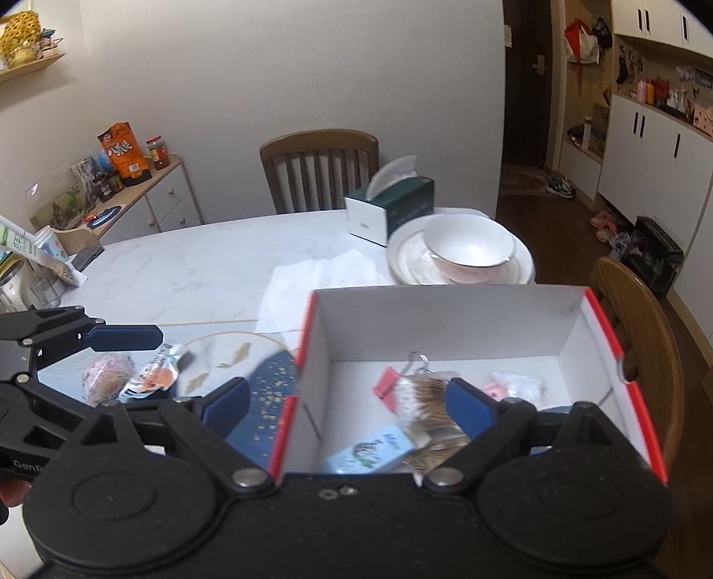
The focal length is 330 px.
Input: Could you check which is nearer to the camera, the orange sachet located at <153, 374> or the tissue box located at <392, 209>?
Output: The orange sachet
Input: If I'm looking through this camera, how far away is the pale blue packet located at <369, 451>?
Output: Roughly 10.2 in
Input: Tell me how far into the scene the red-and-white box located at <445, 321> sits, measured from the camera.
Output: Roughly 12.5 in
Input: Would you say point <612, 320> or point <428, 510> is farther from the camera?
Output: Point <612, 320>
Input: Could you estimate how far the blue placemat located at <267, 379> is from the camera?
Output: Roughly 14.5 in
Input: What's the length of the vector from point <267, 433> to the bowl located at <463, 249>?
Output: Roughly 12.7 in
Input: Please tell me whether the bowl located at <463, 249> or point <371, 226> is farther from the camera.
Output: Point <371, 226>
